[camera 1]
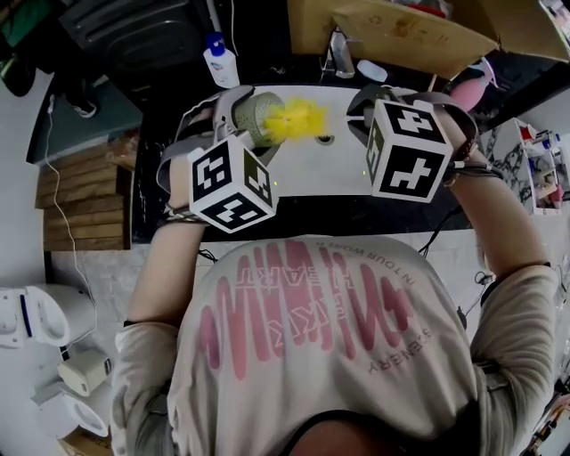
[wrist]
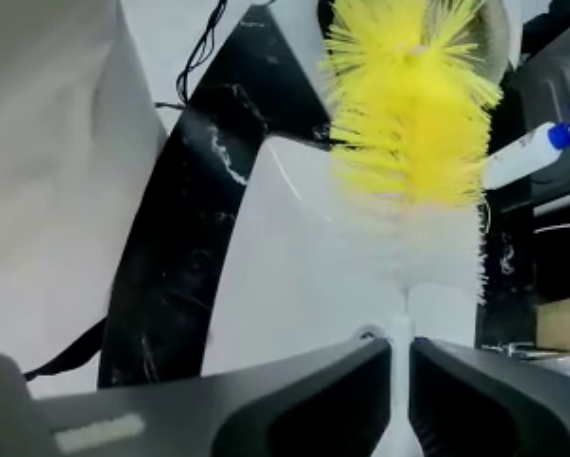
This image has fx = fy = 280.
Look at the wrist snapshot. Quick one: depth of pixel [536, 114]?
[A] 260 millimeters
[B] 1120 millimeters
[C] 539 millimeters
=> [C]
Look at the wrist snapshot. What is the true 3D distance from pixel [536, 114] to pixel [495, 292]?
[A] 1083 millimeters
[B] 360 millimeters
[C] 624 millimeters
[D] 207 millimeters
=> [C]
